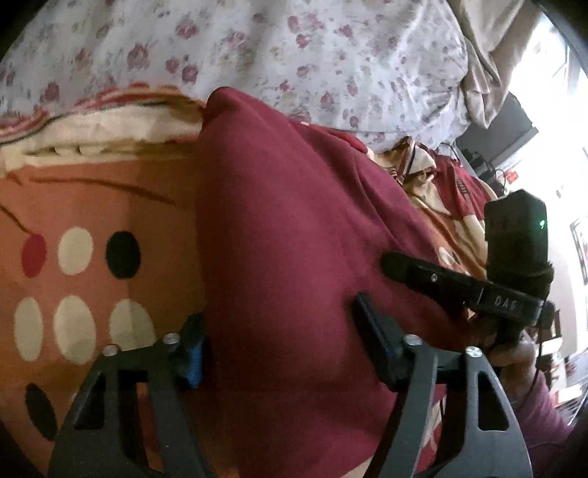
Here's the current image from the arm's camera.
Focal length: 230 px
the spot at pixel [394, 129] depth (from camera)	15 in
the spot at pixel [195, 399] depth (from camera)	3 in
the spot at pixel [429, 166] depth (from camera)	16 in
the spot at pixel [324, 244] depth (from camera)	5 in
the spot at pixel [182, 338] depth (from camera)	3 in
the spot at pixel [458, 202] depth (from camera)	16 in
